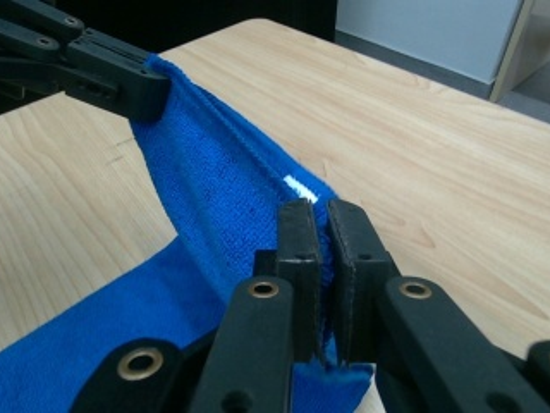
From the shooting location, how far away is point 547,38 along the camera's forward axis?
4.444 ft

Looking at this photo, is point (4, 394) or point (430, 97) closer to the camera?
point (4, 394)

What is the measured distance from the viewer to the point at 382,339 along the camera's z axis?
7.0 centimetres

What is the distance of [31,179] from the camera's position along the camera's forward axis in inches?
12.93

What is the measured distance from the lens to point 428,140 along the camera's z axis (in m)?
0.320

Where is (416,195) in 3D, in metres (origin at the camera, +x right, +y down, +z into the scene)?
(0.106, -0.008, 0.276)

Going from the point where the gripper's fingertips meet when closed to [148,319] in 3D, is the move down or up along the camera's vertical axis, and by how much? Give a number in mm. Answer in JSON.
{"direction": "down", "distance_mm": 60}

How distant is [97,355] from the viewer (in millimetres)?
207

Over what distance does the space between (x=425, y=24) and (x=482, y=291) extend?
1.486 metres

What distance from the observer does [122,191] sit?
0.306m

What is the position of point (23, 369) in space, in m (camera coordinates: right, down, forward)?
(-0.132, 0.086, 0.200)

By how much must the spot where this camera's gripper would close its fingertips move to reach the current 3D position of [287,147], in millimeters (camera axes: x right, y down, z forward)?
(-1, -58, 216)

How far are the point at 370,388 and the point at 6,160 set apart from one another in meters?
0.364

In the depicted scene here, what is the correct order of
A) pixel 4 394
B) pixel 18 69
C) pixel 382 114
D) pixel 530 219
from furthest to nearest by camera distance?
1. pixel 382 114
2. pixel 530 219
3. pixel 4 394
4. pixel 18 69

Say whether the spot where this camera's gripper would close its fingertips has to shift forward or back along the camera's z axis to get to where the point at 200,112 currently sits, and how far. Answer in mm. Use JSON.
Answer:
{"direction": "forward", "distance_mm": 43}

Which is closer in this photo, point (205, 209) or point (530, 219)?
point (205, 209)

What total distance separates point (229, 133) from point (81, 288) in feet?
0.546

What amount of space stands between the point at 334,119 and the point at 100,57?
0.241 m

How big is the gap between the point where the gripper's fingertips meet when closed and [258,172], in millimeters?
38

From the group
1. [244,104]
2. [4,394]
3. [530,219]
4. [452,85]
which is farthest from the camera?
[452,85]

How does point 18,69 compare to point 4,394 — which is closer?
point 18,69

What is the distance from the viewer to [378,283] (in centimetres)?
7.3

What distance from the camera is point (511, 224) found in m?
0.250

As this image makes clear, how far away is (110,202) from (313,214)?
9.79 inches

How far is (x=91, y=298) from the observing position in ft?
0.754

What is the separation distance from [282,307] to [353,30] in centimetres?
185.9

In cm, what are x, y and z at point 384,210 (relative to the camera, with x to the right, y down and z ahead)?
(7.9, 0.3, 26.9)
